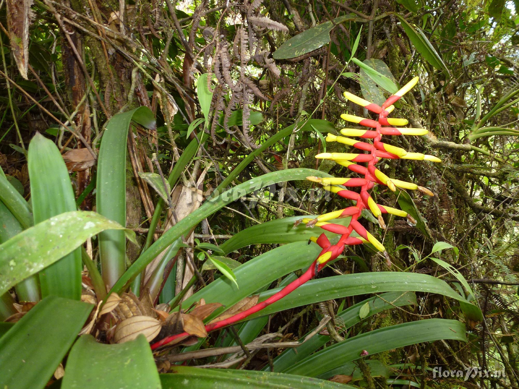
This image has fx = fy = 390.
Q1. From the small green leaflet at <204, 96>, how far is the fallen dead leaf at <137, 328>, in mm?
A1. around 363 mm

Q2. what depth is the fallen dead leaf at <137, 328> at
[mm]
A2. around 558 mm

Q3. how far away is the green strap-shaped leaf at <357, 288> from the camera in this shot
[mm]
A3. around 719 mm

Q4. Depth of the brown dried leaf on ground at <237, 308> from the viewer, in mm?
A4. around 661 mm

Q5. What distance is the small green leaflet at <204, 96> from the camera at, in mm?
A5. around 609 mm

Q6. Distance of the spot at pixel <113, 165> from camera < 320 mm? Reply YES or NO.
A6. NO

